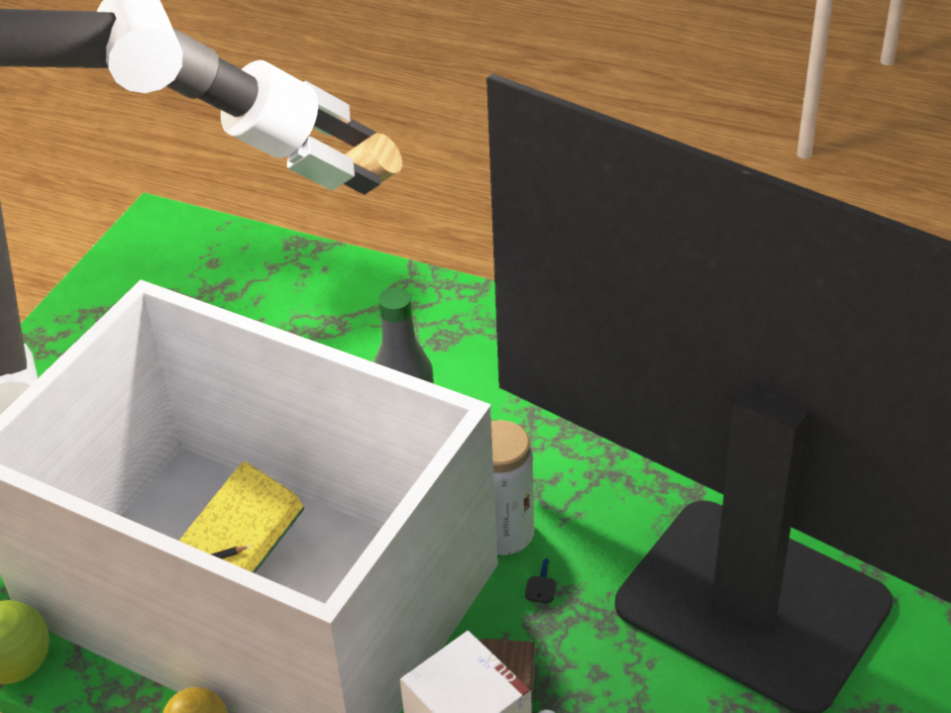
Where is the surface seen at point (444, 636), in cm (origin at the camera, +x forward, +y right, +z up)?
(140.6, -2.9, -25.7)

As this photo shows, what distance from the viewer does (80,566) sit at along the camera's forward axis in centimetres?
132.0

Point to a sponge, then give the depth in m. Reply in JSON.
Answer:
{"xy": [245, 518], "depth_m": 1.439}

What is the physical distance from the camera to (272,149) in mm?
1439

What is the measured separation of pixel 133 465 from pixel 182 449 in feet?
0.267

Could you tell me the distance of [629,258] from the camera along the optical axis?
1250mm

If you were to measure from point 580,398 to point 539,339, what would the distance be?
0.068 m

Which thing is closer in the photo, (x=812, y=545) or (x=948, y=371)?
(x=948, y=371)

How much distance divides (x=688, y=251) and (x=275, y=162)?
1.896m

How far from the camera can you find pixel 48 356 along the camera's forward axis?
5.645ft

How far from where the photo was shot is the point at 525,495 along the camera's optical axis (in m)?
1.437

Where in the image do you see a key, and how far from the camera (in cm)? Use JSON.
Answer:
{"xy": [541, 586], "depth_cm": 145.4}

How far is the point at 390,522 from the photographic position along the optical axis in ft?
4.057

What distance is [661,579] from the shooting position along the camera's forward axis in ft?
4.747

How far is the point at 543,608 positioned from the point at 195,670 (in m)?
0.327

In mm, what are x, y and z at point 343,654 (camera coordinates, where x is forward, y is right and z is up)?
(1207, -104, -235)

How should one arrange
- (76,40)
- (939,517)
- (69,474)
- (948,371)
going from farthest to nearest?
(69,474) > (76,40) > (939,517) > (948,371)

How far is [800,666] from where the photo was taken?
4.495ft

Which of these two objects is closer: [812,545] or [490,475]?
[490,475]
